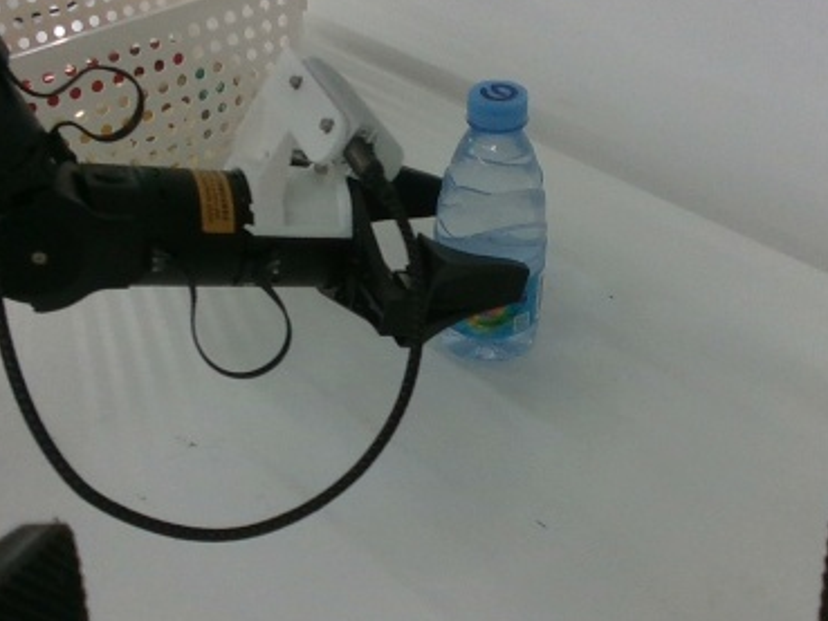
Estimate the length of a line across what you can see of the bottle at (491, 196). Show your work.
Real size ≈ 16.3 cm
Edges: (491, 81), (491, 359)
Size in the image = 359 − 81 = 278 px
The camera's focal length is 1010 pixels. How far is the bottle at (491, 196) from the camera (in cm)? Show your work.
Depth = focal length × real size / size in the image = 1010 × 16.3 / 278 = 59.2 cm
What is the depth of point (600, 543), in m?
0.502
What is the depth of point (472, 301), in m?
0.513
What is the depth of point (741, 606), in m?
0.476
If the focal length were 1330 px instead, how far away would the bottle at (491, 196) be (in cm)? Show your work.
Depth = focal length × real size / size in the image = 1330 × 16.3 / 278 = 78.0 cm
